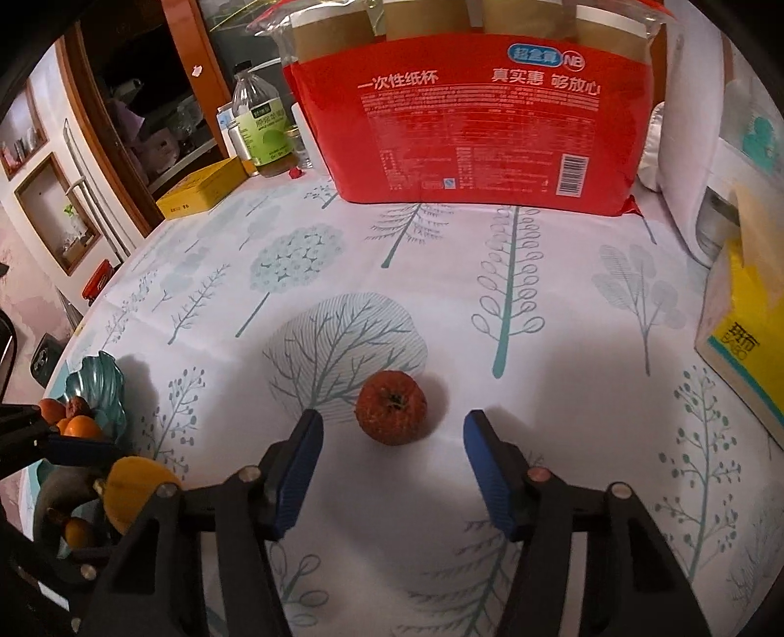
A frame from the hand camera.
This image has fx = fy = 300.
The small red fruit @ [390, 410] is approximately 2.9 cm in width.
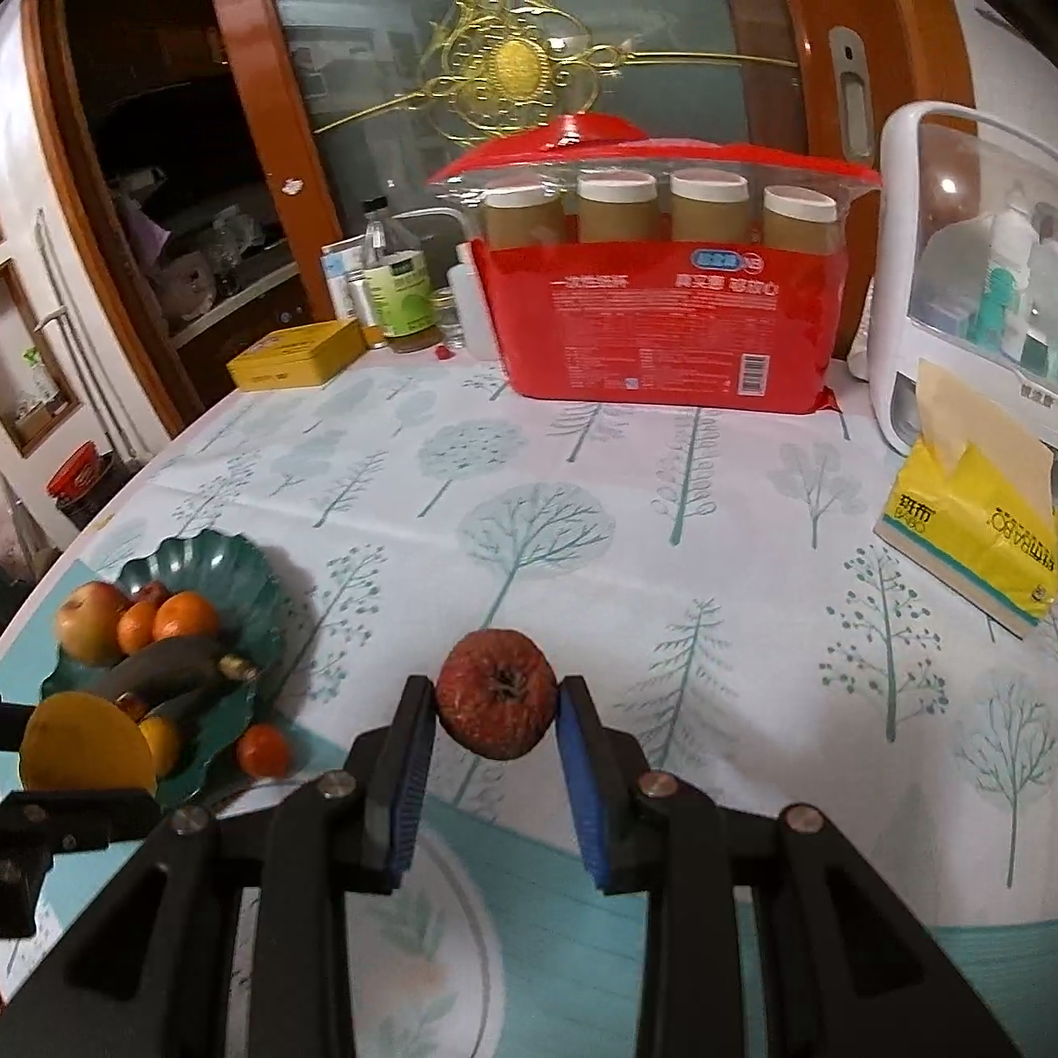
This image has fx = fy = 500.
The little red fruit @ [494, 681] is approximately 2.8 cm in width.
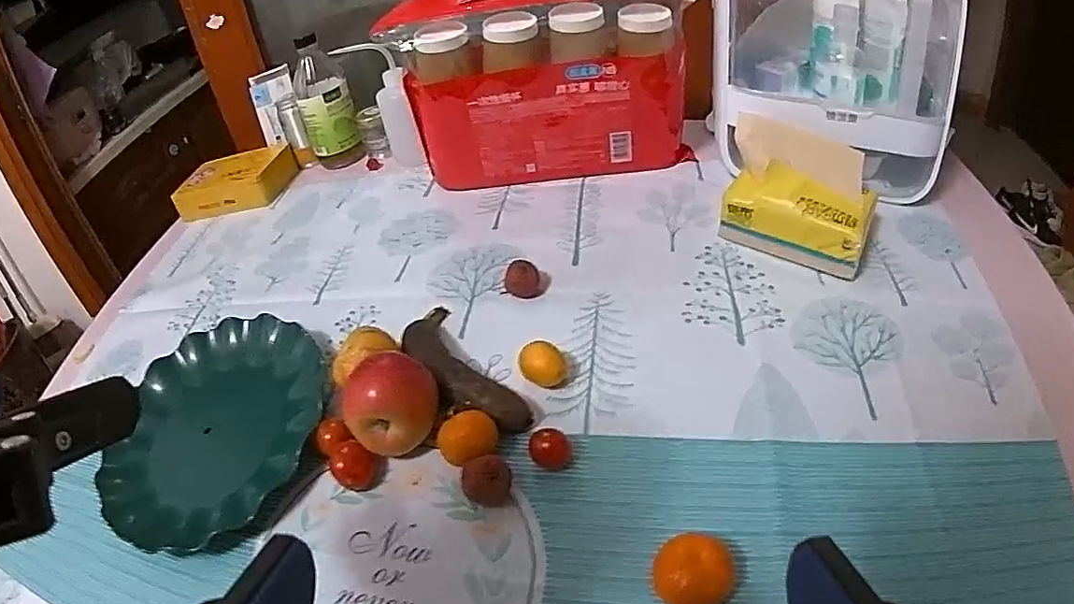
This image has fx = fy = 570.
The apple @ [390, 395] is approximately 6.7 cm in width.
